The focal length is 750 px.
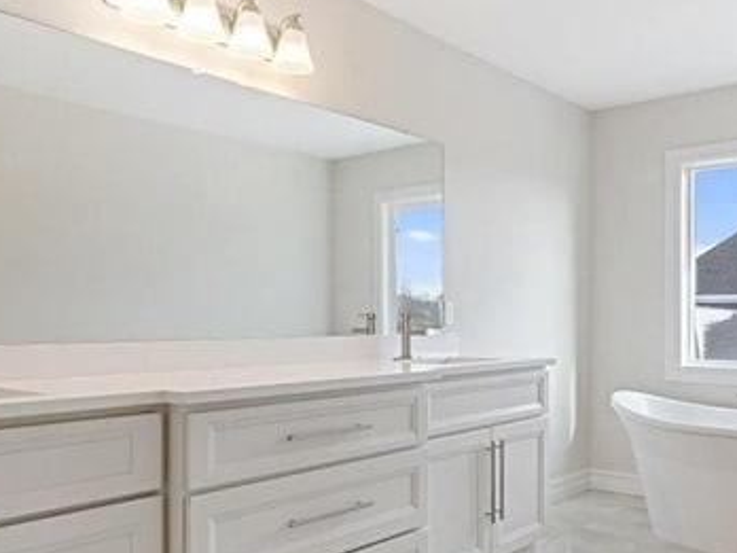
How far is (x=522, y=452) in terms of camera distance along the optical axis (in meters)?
2.96

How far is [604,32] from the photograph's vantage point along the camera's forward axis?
334 cm

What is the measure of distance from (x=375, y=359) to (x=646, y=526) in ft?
5.59

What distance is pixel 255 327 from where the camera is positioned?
8.90 feet

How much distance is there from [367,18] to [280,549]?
2122 millimetres

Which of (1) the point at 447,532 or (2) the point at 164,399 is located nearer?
(2) the point at 164,399

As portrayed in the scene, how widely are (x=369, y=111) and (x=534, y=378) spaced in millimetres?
1289

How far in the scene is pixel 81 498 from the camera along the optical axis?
169 centimetres

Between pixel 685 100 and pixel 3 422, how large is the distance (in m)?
3.85

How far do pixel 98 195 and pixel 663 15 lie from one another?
235 cm

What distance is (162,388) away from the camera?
187 cm

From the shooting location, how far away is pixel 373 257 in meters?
3.11

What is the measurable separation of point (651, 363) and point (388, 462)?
248 cm

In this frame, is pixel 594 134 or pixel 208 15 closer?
pixel 208 15

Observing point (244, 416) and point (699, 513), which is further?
point (699, 513)

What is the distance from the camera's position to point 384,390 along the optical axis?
2.32m

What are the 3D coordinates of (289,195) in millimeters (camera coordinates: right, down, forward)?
(-285, -294, 2848)

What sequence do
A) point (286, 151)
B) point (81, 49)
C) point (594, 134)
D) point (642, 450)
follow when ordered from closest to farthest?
point (81, 49) < point (286, 151) < point (642, 450) < point (594, 134)

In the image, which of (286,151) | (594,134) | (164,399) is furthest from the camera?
(594,134)

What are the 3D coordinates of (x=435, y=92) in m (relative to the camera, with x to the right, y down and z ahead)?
(0.31, -0.84, 3.46)

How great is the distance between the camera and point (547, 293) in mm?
4157

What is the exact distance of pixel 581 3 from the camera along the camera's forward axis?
10.0 ft

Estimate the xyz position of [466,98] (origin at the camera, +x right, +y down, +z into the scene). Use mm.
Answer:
(481, -853, 3644)
